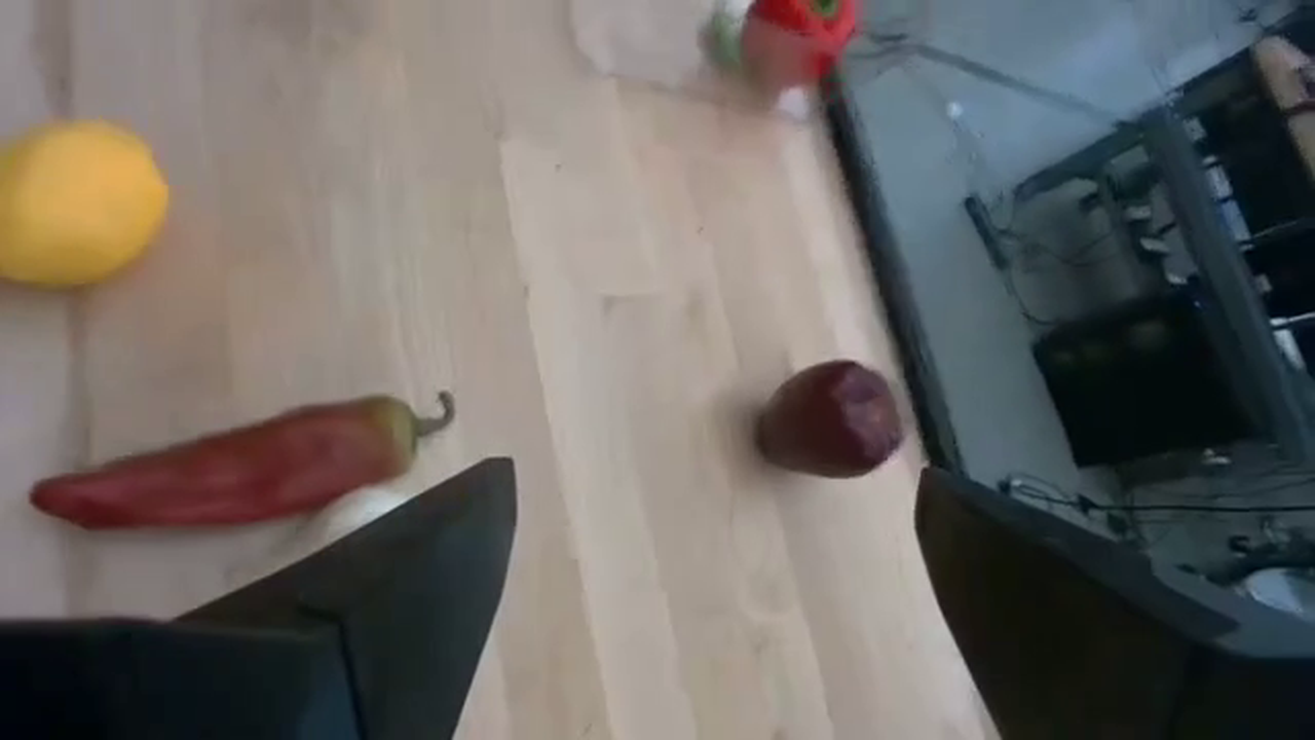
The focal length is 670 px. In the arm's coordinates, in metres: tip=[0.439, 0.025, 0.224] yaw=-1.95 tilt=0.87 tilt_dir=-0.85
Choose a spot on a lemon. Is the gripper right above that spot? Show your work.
Lemon: at (85, 192)
Going straight down, the gripper lands at: (440, 585)
Offset right in the picture ≈ -0.150 m
Offset up in the picture ≈ 0.122 m
Picture right, in the arm's axes = (cos(yaw), sin(yaw)) = (cos(-1.95), sin(-1.95)) = (-0.370, -0.929)
Picture up, in the arm's axes = (-sin(yaw), cos(yaw)) = (0.929, -0.370)
Move = offset right · picture right + offset up · picture up = -0.150 · (-0.370, -0.929) + 0.122 · (0.929, -0.370) = (0.169, 0.094) m
New position = tip + move = (0.439, 0.025) + (0.169, 0.094) = (0.608, 0.119) m
Length of the move = √(0.169² + 0.094²) = 0.193 m
Lined up (within 0.02 m)? 0.193 ≥ 0.02, so no
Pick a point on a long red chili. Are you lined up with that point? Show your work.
Long red chili: at (257, 473)
Going straight down, the gripper lands at: (440, 585)
Offset right in the picture ≈ -0.079 m
Offset up in the picture ≈ 0.033 m
Picture right, in the arm's axes = (cos(yaw), sin(yaw)) = (cos(-1.95), sin(-1.95)) = (-0.370, -0.929)
Picture up, in the arm's axes = (-sin(yaw), cos(yaw)) = (0.929, -0.370)
Move = offset right · picture right + offset up · picture up = -0.079 · (-0.370, -0.929) + 0.033 · (0.929, -0.370) = (0.060, 0.061) m
New position = tip + move = (0.439, 0.025) + (0.060, 0.061) = (0.499, 0.086) m
Length of the move = √(0.060² + 0.061²) = 0.086 m
Lined up (within 0.02 m)? 0.086 ≥ 0.02, so no
